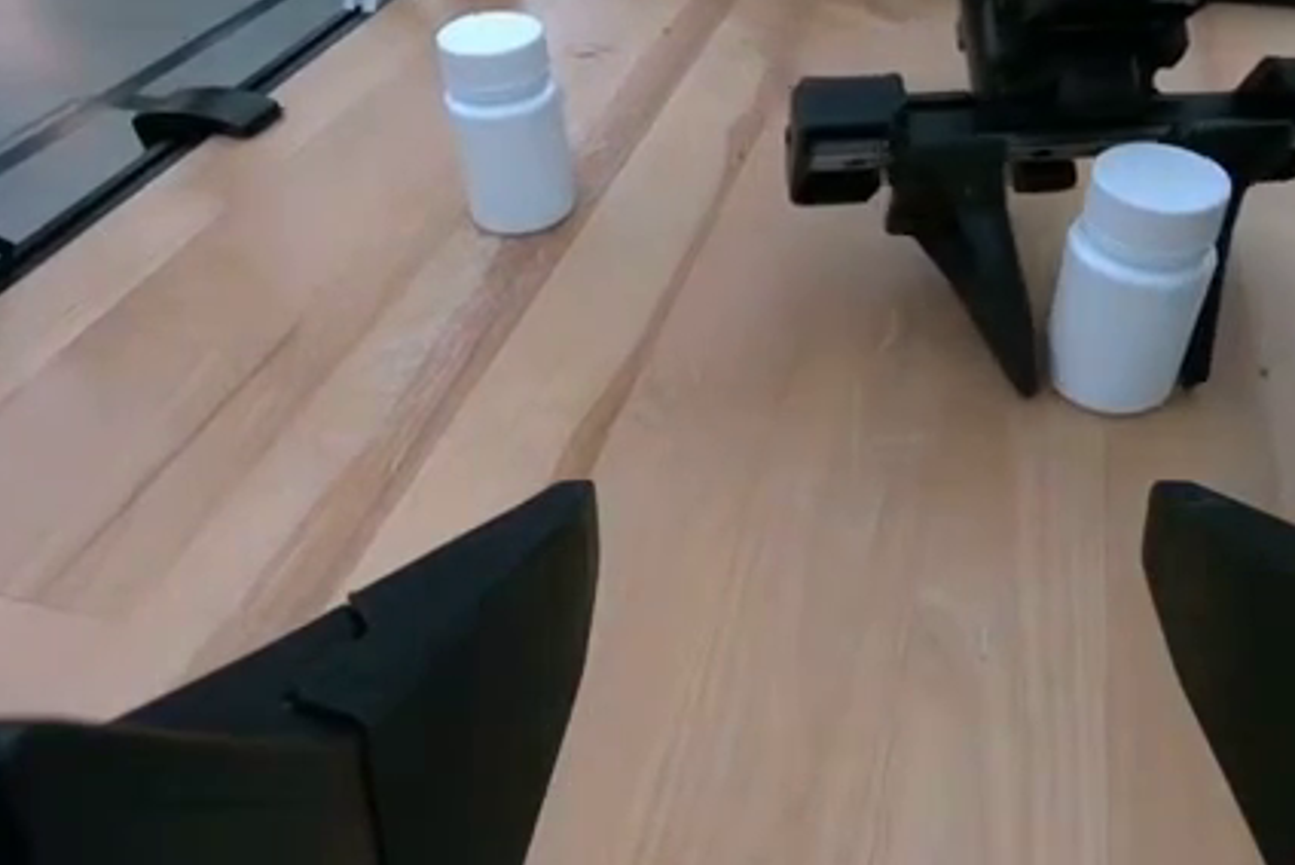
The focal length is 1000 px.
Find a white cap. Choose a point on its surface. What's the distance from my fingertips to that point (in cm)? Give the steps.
Where the fingertips would meet: pixel (869, 521), depth ≈ 10.9 cm
White cap: pixel (1156, 203), depth ≈ 25.1 cm
Ahead = object depth - fingertip depth = 25.1 - 10.9 = 14.2 cm
Right of the fingertips ≈ 8.6 cm
Down from the fingertips ≈ -5.6 cm
Distance = sqrt(ahead^2 + right^2 + down^2) = sqrt(14.2^2 + 8.6^2 + (-5.6)^2) = 17.5 cm
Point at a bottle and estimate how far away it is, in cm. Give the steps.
Position in the image: (1137, 273)
Edge pixels: (1089, 409), (1176, 148)
Size in the image = sqrt((1176 - 1089)^2 + (409 - 148)^2) = 275 px
Actual size ≈ 7.7 cm
Distance = focal length * actual size / size in the image = 1000 * 7.7 / 275 = 28.0 cm
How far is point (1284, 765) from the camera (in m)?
0.082
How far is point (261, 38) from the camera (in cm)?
49.7
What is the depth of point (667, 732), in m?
0.221
